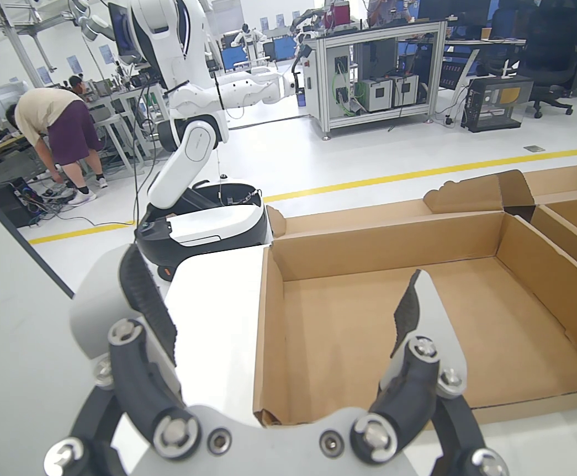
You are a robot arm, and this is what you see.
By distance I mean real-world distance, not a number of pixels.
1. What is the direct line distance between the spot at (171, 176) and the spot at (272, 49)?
Somewhere around 454.7 centimetres.
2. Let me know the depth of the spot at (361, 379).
The depth is 25.8 centimetres.
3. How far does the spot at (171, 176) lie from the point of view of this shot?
The spot at (171, 176) sits about 127.5 centimetres away.
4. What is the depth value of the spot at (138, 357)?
Close to 7.0 centimetres.
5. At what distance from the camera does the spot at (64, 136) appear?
226.0 centimetres, roughly.
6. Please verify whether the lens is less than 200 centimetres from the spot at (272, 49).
No
